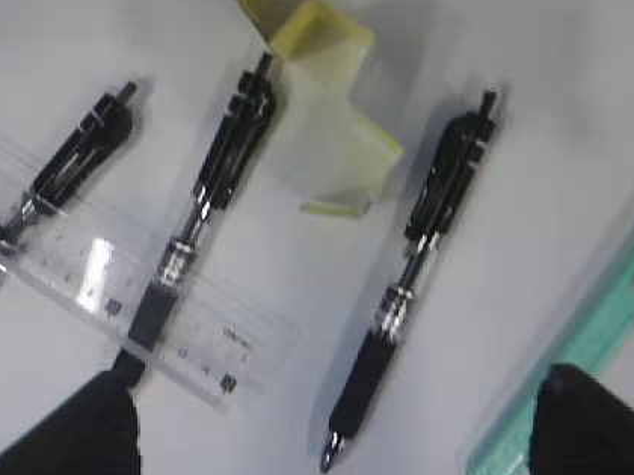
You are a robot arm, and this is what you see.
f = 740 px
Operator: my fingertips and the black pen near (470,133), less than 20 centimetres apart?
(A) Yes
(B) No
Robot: A
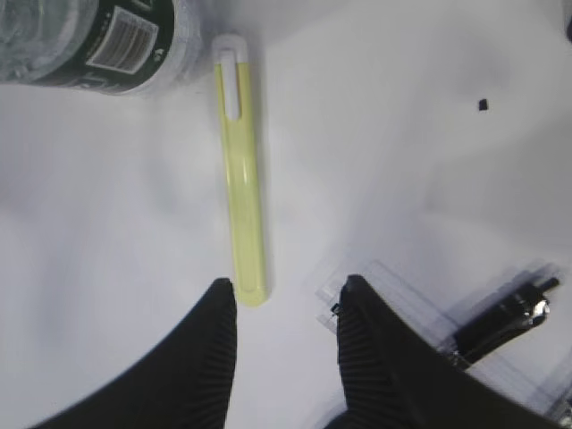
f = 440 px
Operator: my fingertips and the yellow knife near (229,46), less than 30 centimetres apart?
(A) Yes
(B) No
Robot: A
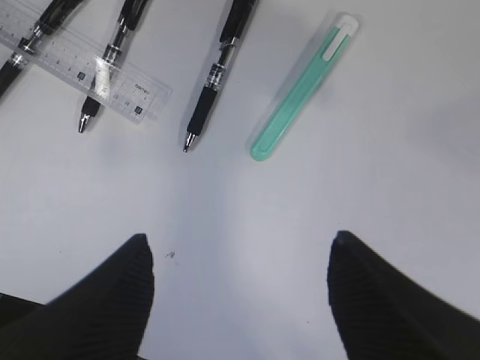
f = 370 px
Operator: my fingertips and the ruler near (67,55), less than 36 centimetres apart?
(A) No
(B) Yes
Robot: B
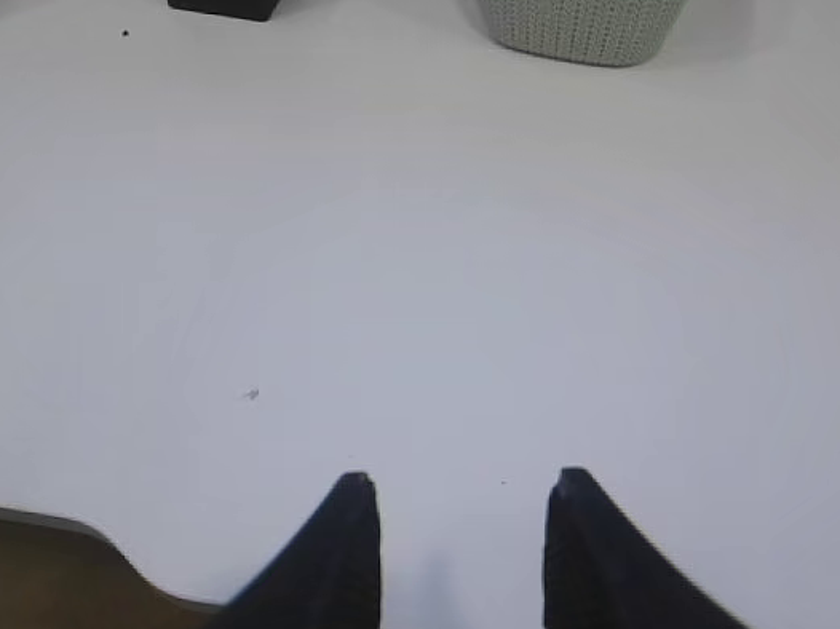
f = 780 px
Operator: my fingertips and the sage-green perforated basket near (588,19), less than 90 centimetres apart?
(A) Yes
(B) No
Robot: A
